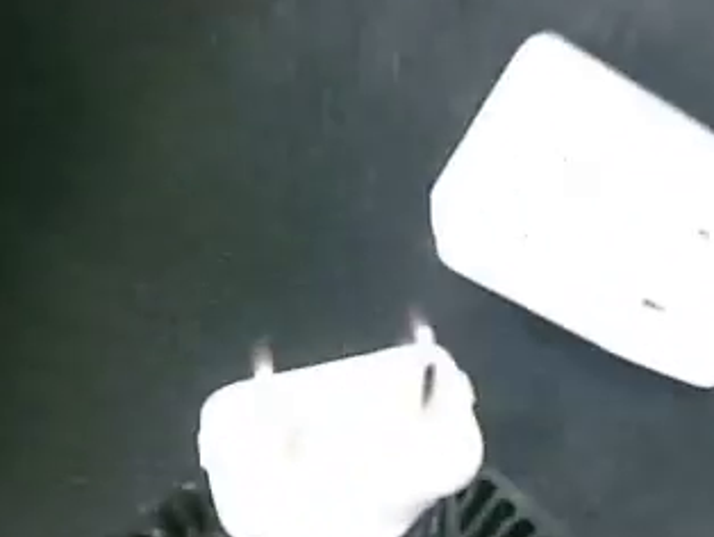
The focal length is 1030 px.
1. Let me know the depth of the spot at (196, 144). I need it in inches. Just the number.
5.9
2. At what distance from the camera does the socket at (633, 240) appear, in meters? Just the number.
0.131
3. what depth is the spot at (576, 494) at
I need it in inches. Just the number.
6.6
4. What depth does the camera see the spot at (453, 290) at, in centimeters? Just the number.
15.6
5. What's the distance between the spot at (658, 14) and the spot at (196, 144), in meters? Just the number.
0.066
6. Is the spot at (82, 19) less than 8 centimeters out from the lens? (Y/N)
N
